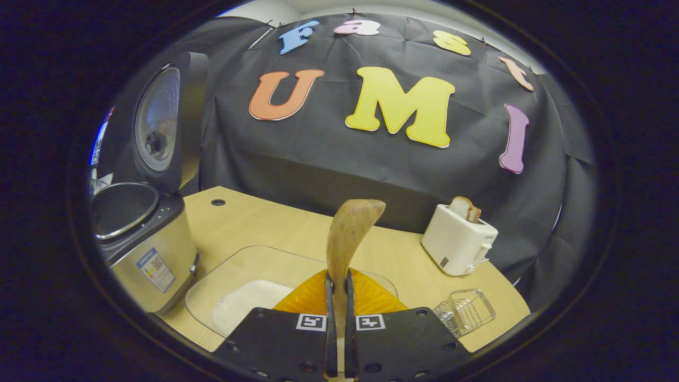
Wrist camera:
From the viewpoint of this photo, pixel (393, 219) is 23 inches away.
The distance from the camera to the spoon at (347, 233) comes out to 4 inches.
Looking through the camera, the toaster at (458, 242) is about 13 inches away.
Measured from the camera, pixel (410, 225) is 23 inches away.
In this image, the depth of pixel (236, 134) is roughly 25 inches.
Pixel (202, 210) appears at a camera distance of 17 inches.
